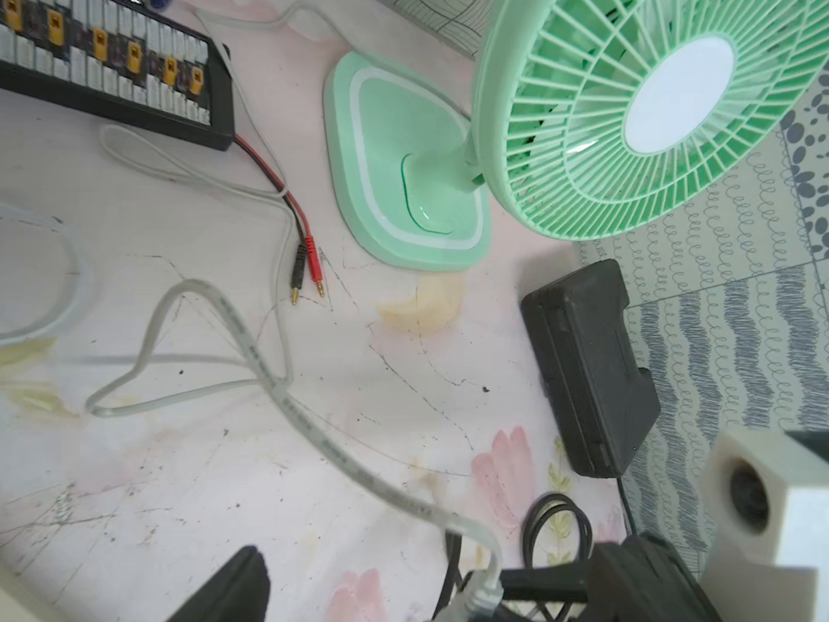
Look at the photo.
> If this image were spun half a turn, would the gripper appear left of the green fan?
No.
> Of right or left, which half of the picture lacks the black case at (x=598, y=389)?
Left.
